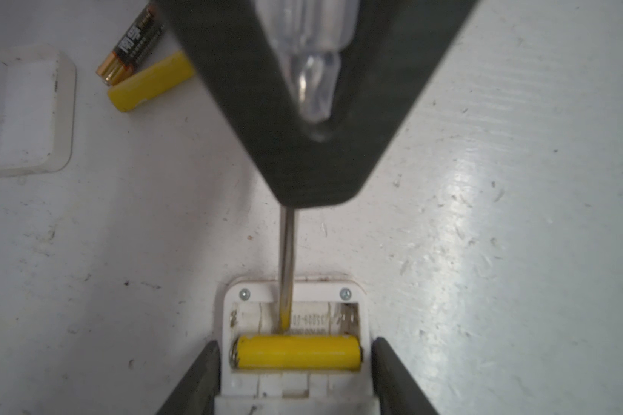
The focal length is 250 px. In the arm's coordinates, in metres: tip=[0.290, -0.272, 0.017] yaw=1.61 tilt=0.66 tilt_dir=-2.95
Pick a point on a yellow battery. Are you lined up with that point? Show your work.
Yellow battery: pixel (329, 352)
Going straight down, the gripper lands at: (283, 354)
Error right in the picture ≈ 0.016 m
Error up in the picture ≈ 0.003 m
Picture right, in the arm's axes = (cos(yaw), sin(yaw)) = (cos(1.61), sin(1.61)) = (-0.039, 0.999)
Picture up, in the arm's axes = (-sin(yaw), cos(yaw)) = (-0.999, -0.039)
Move = error right · picture right + error up · picture up = 0.016 · (-0.039, 0.999) + 0.003 · (-0.999, -0.039) = (-0.004, 0.016) m
Target = tip + move = (0.290, -0.272) + (-0.004, 0.016) = (0.286, -0.256) m
Distance to move = √((-0.004)² + 0.016²) = 0.016 m
Lined up (within 0.02 m)? 0.016 < 0.02, so yes
